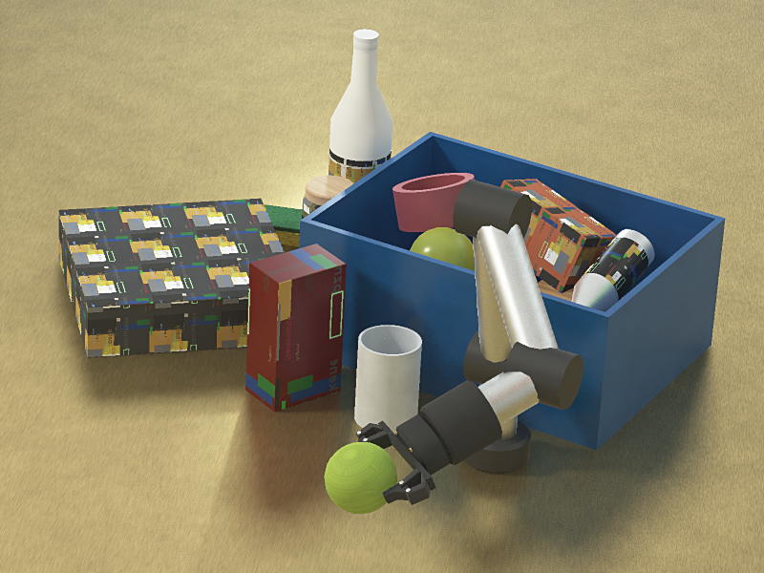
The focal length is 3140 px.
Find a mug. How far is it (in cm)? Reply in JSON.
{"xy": [388, 375], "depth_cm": 350.4}
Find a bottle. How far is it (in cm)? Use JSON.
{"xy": [614, 271], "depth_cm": 358.4}
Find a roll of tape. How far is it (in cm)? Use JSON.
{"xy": [428, 201], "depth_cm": 367.0}
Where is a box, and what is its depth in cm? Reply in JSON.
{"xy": [163, 273], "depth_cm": 371.2}
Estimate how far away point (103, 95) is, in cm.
431.3
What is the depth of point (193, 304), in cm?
365.9
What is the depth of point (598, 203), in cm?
375.7
